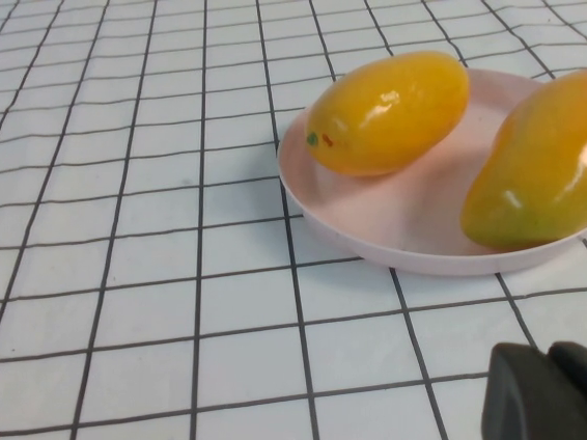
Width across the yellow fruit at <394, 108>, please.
57 mm
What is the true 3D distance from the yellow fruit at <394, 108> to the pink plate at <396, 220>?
58 mm
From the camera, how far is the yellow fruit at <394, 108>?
318 mm
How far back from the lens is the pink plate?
334 mm
